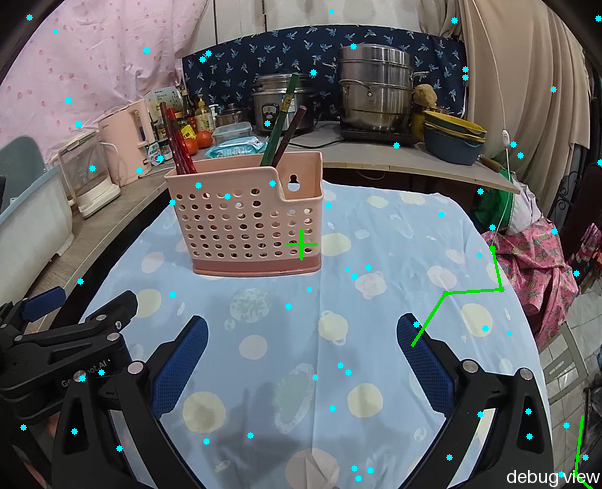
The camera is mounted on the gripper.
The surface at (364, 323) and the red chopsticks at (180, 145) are 32 centimeters apart.
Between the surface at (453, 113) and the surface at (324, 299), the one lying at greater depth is the surface at (453, 113).
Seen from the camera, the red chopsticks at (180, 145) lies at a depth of 25 centimeters.
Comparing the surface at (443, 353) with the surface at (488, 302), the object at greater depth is the surface at (488, 302).
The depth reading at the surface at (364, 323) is 25 centimeters.
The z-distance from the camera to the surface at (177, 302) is 27 centimeters.
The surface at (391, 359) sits 21 centimeters from the camera.
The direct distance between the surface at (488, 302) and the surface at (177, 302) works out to 43 centimeters.
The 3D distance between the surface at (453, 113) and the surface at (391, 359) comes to 109 centimeters.
